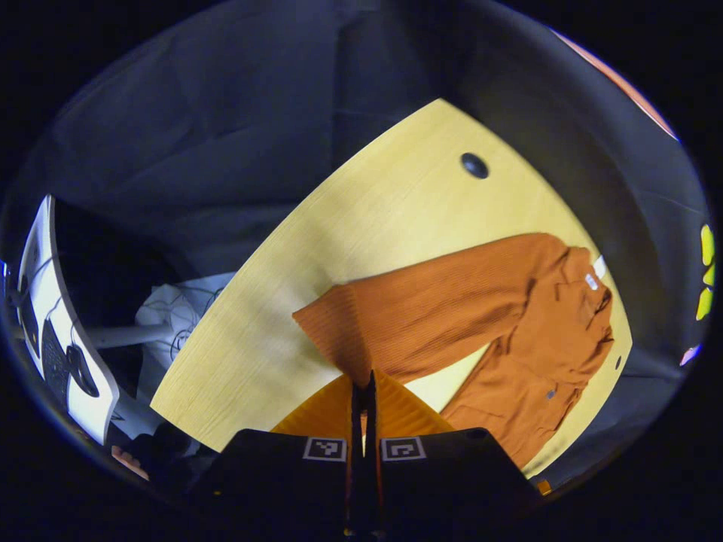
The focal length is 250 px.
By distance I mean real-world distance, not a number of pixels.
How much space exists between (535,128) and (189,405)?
0.69 meters

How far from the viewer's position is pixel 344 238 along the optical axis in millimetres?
248

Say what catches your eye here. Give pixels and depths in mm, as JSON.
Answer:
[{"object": "sleeve", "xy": [428, 316], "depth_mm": 246}, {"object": "garment", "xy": [549, 346], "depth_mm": 262}]

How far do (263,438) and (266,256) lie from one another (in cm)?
20.2

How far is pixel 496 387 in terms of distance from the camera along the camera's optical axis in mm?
245

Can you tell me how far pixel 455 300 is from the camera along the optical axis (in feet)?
0.83

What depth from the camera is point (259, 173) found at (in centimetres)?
58.0

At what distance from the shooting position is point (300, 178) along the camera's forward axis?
0.65 meters

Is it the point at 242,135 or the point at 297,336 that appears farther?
the point at 242,135

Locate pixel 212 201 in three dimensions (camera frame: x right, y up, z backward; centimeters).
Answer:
(-47.4, 25.4, -63.2)

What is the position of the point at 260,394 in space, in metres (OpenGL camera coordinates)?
(-0.107, -0.146, -0.207)

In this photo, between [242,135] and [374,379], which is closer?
[374,379]

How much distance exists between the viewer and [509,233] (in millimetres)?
283

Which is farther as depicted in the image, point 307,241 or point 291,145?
point 291,145

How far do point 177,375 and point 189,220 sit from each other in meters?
0.71

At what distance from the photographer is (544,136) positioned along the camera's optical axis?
0.26 m

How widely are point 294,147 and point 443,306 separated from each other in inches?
21.24

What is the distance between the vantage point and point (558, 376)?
10.09 inches
